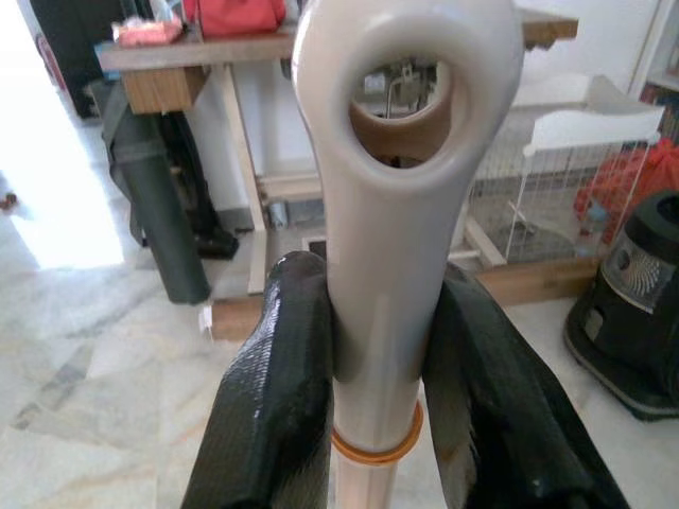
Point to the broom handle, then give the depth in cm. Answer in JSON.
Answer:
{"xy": [398, 213], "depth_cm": 6.2}

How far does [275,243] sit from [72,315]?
2.051 ft

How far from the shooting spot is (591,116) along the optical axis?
1.031 metres

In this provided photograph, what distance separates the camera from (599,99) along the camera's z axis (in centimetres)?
126.2

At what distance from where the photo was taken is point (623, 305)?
0.882 meters

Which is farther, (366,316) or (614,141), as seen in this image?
(614,141)

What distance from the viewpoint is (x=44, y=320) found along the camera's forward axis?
1.216 m

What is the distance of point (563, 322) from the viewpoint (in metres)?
1.116

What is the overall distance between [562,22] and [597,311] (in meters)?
0.613

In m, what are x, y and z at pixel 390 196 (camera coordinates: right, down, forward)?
(0.006, -0.008, 0.060)

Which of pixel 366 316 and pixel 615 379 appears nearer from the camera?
pixel 366 316

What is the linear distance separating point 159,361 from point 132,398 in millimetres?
111

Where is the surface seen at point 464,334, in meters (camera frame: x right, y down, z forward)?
(0.020, 0.014, 0.071)

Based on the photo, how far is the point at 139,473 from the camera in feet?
2.794

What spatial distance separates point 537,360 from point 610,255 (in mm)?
1016

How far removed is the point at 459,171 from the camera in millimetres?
62

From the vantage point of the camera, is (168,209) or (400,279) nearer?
(400,279)

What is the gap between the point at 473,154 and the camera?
0.202 feet
